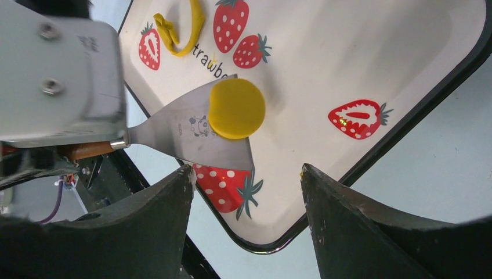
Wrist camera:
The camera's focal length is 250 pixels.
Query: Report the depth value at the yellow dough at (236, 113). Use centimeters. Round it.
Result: approximately 20 centimeters
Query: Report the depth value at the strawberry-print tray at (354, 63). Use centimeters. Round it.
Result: approximately 19 centimeters
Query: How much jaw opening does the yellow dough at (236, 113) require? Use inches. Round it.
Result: approximately 2 inches
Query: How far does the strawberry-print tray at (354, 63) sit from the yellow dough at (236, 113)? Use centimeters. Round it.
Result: approximately 10 centimeters
